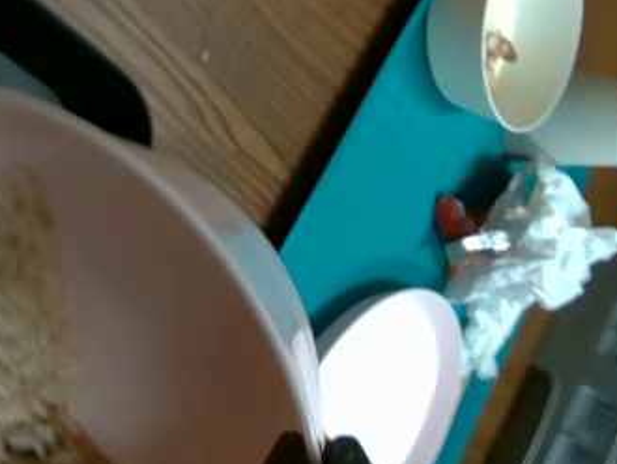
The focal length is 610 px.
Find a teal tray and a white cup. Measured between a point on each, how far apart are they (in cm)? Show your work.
Teal tray: pixel (417, 152), depth ≈ 37.8 cm
White cup: pixel (597, 131), depth ≈ 40.5 cm
Gap across the image ≈ 12.6 cm
Depth gap = 40.5 − 37.8 = 2.7 cm
Straight-line distance = √(gap across the image² + depth gap²) = √(12.6² + 2.7²) = 12.9 cm
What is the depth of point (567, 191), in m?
0.414
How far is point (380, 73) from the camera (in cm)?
31.9
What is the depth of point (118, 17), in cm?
22.3
